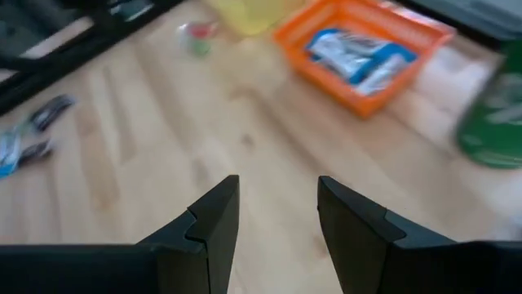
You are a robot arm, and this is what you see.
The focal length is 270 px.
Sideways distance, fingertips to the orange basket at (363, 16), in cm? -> 11.3 centimeters right.
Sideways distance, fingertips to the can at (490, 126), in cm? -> 16.2 centimeters right.
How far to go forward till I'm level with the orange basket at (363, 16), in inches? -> Approximately 10.1 inches.
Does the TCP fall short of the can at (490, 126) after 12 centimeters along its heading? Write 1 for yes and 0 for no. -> 0
